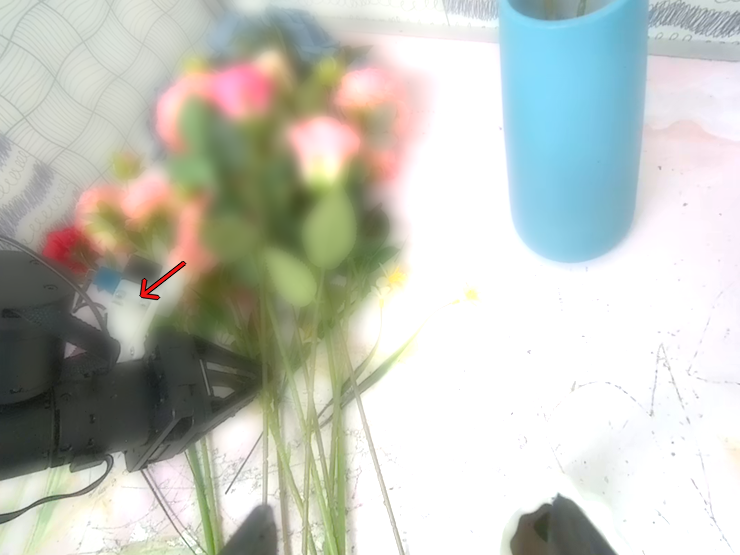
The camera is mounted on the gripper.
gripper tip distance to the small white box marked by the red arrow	13.3 in.
